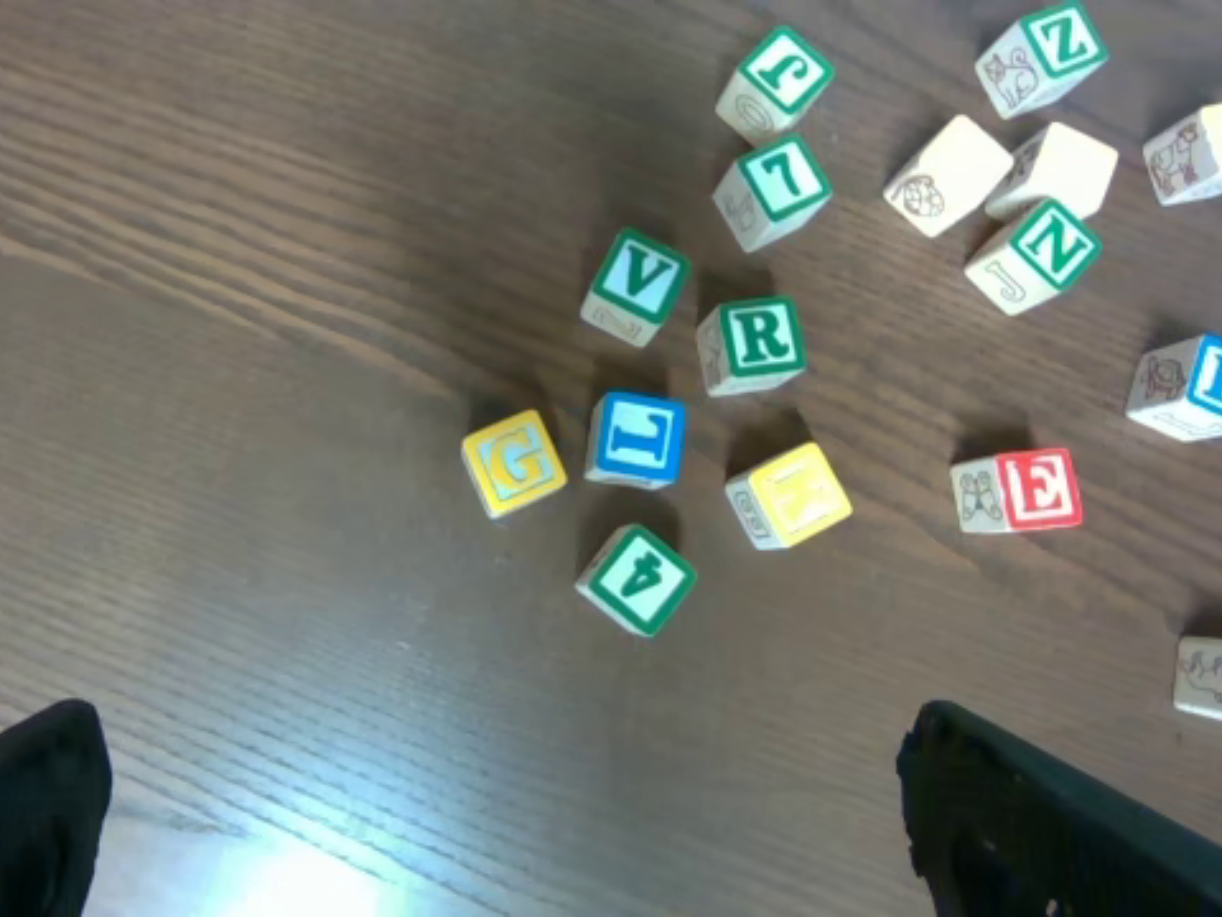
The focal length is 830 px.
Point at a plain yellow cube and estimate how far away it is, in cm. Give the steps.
Position in the image: (793, 497)
Endpoints: (741, 522), (837, 474)
Size in the image = √((837 - 741)² + (522 - 474)²) = 107 px
Physical size ≈ 3.9 cm
Depth = focal length × physical size / size in the image = 830 × 3.9 / 107 = 30.3 cm
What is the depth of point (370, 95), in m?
0.353
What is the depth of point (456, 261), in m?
0.344
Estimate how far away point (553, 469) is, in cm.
30.3
